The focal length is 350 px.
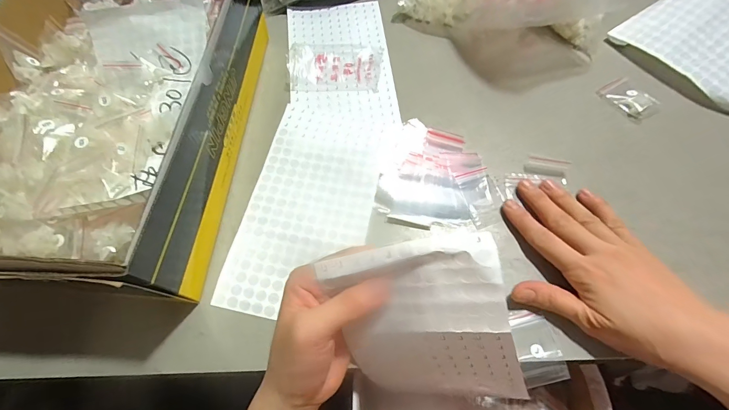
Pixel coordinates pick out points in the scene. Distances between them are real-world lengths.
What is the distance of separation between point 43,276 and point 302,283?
0.17m

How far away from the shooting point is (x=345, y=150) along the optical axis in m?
0.38

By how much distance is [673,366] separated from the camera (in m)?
0.24

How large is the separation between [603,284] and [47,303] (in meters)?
0.51

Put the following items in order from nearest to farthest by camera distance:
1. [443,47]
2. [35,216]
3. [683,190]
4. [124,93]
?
1. [35,216]
2. [124,93]
3. [683,190]
4. [443,47]

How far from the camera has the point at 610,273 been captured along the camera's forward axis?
0.902ft

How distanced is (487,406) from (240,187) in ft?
1.15

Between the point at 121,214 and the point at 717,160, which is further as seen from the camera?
the point at 717,160

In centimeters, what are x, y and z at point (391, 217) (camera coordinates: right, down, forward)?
(2.6, 1.3, 34.1)

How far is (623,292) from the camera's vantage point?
263 millimetres

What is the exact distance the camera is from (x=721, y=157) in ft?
1.17

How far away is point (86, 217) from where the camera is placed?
273 millimetres

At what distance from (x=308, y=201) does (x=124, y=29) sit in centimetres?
25.1

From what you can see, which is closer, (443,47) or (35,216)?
(35,216)

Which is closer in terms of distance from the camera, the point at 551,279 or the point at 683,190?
the point at 551,279

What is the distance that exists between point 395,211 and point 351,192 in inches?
1.94

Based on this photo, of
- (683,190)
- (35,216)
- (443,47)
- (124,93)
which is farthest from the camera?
(443,47)

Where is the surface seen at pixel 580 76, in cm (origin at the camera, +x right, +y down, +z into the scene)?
(25.2, -15.0, 40.7)

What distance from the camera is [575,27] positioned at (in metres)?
0.42

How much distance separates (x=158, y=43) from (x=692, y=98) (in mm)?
565

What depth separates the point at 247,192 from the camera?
1.208 ft

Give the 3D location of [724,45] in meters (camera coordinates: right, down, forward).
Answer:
(0.394, -0.175, 0.383)

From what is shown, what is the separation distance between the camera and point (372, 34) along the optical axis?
451 mm
